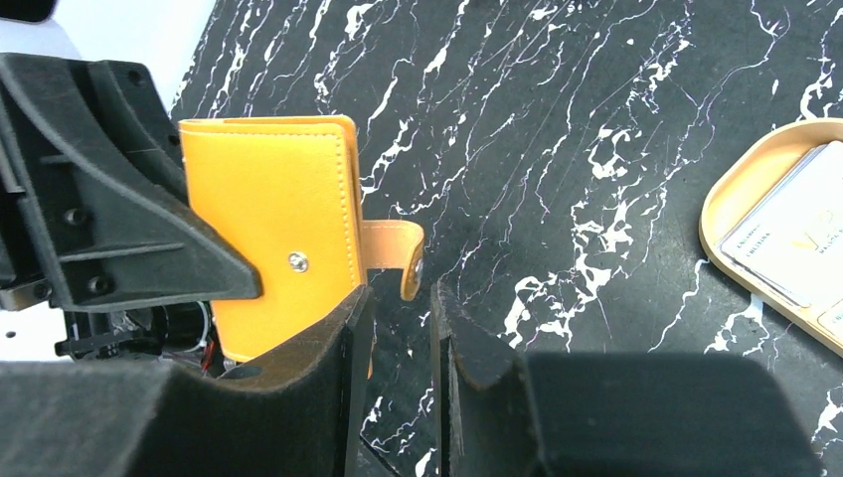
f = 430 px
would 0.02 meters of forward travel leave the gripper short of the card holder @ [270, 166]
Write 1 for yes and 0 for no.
1

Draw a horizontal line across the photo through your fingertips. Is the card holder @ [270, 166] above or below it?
above

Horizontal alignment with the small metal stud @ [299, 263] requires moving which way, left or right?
left

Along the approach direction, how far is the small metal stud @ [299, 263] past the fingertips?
1.7 centimeters

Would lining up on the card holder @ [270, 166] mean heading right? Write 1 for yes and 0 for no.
0

